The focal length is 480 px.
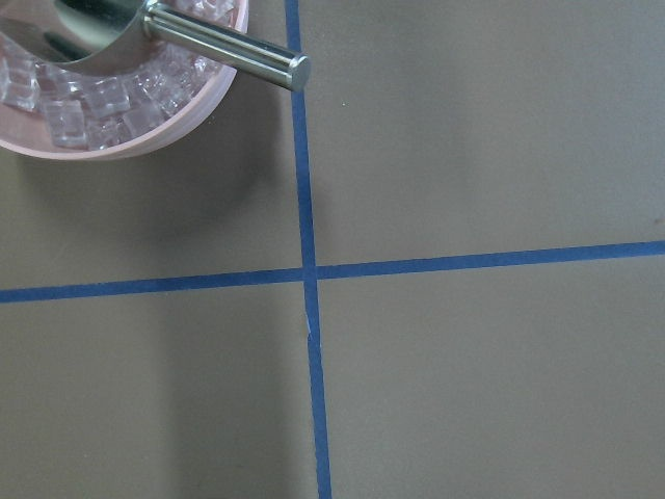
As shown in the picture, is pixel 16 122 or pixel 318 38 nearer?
pixel 16 122

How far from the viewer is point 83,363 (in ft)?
1.191

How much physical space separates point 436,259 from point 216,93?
192mm

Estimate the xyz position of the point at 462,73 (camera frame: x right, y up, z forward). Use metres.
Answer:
(0.096, 0.131, 0.359)

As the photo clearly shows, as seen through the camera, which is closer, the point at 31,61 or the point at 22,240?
the point at 31,61

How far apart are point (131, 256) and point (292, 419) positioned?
172 mm

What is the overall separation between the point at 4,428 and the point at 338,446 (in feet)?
0.834

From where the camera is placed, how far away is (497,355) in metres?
0.354

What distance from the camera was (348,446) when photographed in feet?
1.169

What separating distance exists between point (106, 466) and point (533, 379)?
0.325 metres

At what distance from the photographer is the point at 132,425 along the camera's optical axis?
361 mm

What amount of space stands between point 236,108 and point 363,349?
8.07 inches

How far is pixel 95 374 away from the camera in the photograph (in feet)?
1.189

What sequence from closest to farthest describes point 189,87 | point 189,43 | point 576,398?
point 189,43
point 189,87
point 576,398

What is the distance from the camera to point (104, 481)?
36.1cm

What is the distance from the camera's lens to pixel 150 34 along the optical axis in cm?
26.6

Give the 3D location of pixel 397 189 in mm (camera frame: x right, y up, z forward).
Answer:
(48, 43, 359)

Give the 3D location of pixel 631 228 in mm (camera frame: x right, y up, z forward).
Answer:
(219, 15, 353)

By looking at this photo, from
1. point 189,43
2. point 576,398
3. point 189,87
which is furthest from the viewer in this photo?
point 576,398

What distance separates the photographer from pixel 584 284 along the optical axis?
35.4cm

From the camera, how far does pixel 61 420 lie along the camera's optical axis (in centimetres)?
36.3

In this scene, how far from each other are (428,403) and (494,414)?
0.159ft

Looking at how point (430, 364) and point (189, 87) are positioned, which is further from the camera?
point (430, 364)
